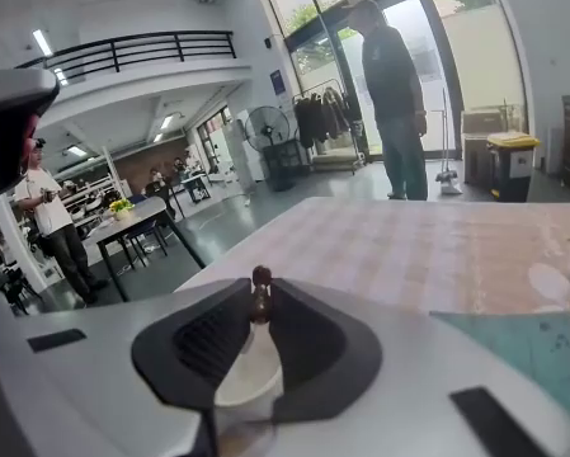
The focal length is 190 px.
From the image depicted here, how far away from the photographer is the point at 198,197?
217.04 inches

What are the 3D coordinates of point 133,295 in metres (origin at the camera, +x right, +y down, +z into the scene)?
(-1.494, 0.756, 1.610)

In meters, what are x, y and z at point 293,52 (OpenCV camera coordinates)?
(0.269, -3.335, 2.716)

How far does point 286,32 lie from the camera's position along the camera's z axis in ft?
8.172

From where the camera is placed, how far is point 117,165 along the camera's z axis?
497.0 cm

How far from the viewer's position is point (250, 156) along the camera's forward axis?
4225 mm

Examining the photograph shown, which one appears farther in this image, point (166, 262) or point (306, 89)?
point (306, 89)

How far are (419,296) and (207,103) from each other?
6.462 meters

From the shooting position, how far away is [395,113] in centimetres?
108.2

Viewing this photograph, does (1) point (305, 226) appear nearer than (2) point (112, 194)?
Yes

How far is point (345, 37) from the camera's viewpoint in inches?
80.77

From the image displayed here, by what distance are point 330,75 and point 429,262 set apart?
3.628 metres

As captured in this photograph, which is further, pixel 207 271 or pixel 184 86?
pixel 184 86

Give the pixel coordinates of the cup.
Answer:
[248, 377]

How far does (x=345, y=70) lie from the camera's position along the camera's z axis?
2.407m

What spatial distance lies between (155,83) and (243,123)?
7.128ft

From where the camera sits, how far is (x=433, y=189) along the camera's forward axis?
1.826 m

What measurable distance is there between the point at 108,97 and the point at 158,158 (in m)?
4.185
